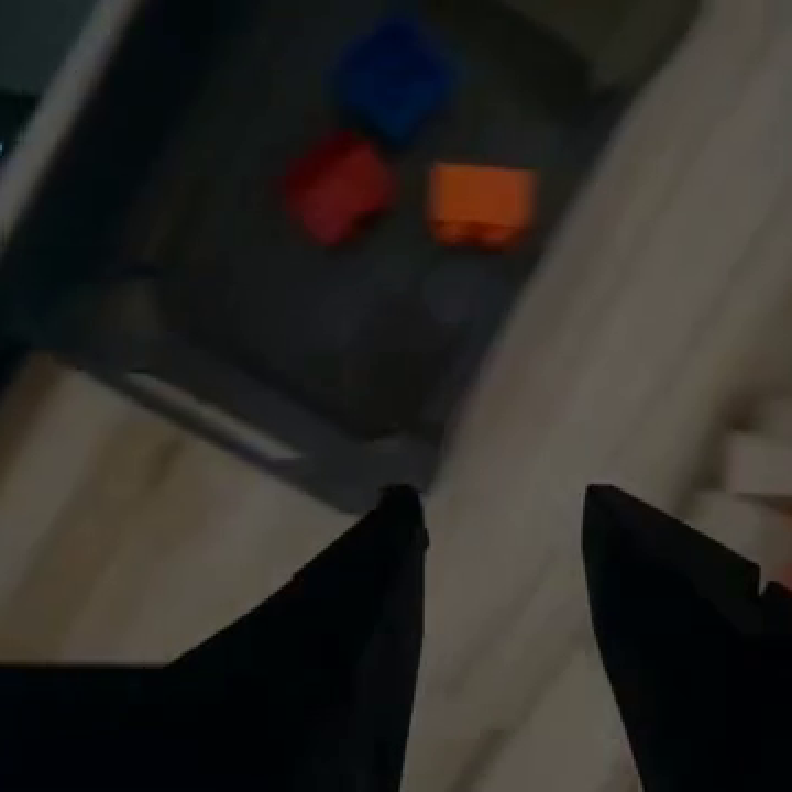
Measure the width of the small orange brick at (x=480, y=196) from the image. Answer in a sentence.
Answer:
The small orange brick at (x=480, y=196) is approximately 1.4 in in width.
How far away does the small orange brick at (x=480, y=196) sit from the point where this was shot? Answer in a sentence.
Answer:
As far as I can tell, the small orange brick at (x=480, y=196) is 9.7 in from the camera.
